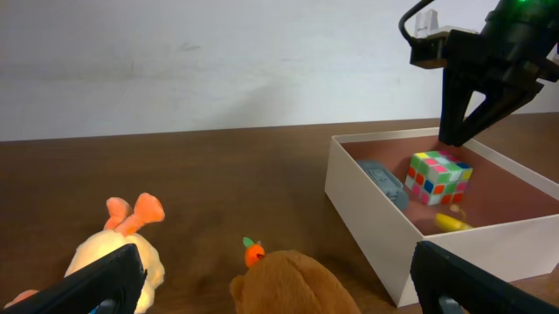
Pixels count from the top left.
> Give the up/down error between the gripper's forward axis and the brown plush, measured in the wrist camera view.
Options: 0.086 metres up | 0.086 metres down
0.086 metres down
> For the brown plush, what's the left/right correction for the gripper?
0.006 metres to the right
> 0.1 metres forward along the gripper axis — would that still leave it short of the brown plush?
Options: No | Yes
No
